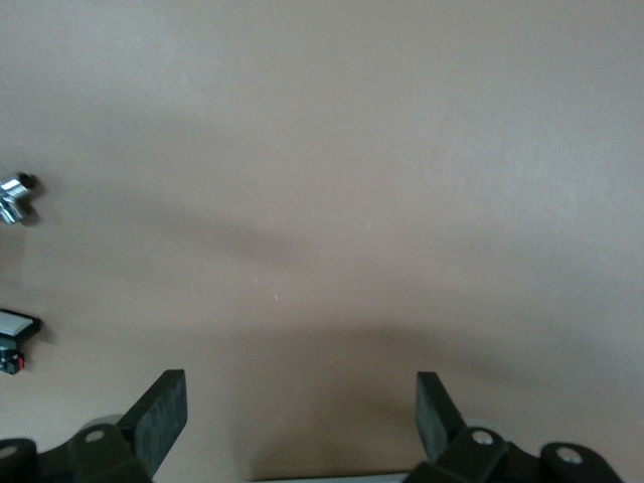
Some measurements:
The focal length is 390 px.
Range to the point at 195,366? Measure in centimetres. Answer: Approx. 39.6 centimetres.
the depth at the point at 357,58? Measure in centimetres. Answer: Approx. 31.9 centimetres.
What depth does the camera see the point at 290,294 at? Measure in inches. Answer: Approx. 14.7 inches.
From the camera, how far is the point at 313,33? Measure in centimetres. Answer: Approx. 31.6 centimetres.
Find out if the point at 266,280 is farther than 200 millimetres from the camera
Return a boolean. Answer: True
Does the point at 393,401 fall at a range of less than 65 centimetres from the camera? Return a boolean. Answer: True
